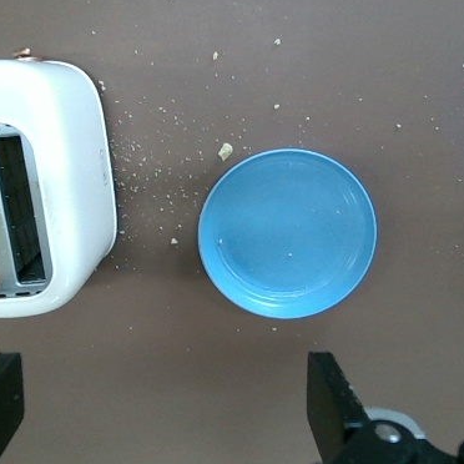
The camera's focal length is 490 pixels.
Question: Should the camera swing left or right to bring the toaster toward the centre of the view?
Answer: Left.

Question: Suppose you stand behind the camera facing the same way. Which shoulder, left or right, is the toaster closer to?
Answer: Left.

